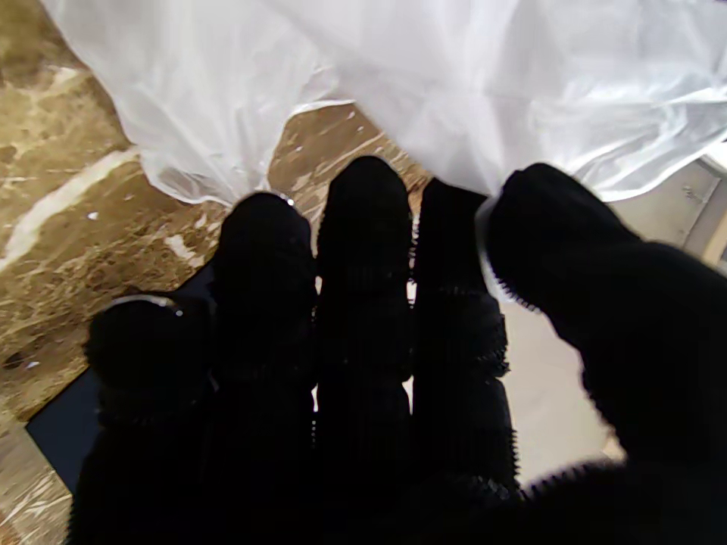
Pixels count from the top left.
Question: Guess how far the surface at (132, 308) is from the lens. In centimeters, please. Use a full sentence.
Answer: The z-distance from the camera to the surface at (132, 308) is 7.5 centimeters.

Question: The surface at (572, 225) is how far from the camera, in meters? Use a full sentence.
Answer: The z-distance from the camera to the surface at (572, 225) is 0.071 meters.

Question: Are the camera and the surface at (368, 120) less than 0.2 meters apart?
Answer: no

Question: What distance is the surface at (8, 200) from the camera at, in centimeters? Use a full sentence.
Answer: From where the picture was taken, the surface at (8, 200) is about 10.4 centimeters away.

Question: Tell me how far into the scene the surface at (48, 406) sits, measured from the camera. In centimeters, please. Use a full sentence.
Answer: The range from the camera to the surface at (48, 406) is 18.5 centimeters.

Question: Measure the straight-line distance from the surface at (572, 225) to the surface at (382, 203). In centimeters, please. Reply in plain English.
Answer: Straight-line distance, the surface at (572, 225) to the surface at (382, 203): 4.0 centimeters.

